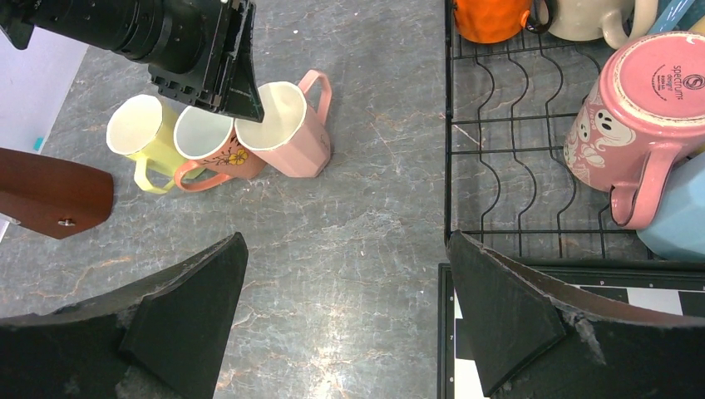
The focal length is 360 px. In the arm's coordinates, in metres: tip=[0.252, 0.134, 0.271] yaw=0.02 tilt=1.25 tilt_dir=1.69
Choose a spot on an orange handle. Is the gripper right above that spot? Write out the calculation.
Orange handle: at (192, 187)
Spot straight below the gripper: (420, 296)
Error right in the picture ≈ -0.268 m
Error up in the picture ≈ 0.134 m
Picture right, in the arm's axes = (cos(yaw), sin(yaw)) = (cos(0.02), sin(0.02)) = (1.000, 0.020)
Picture up, in the arm's axes = (-sin(yaw), cos(yaw)) = (-0.020, 1.000)
Move = error right × picture right + error up × picture up = -0.268 × (1.000, 0.020) + 0.134 × (-0.020, 1.000) = (-0.271, 0.129) m
Target = tip + move = (0.252, 0.134) + (-0.271, 0.129) = (-0.019, 0.263) m
Distance to move = √((-0.271)² + 0.129²) = 0.300 m
Lined up (within 0.02 m)? 0.300 ≥ 0.02, so no
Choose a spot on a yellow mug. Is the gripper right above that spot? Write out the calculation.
Yellow mug: at (143, 120)
Spot straight below the gripper: (420, 296)
Error right in the picture ≈ -0.313 m
Error up in the picture ≈ 0.208 m
Picture right, in the arm's axes = (cos(yaw), sin(yaw)) = (cos(0.02), sin(0.02)) = (1.000, 0.020)
Picture up, in the arm's axes = (-sin(yaw), cos(yaw)) = (-0.020, 1.000)
Move = error right × picture right + error up × picture up = -0.313 × (1.000, 0.020) + 0.208 × (-0.020, 1.000) = (-0.317, 0.202) m
Target = tip + move = (0.252, 0.134) + (-0.317, 0.202) = (-0.065, 0.336) m
Distance to move = √((-0.317)² + 0.202²) = 0.376 m
Lined up (within 0.02 m)? 0.376 ≥ 0.02, so no
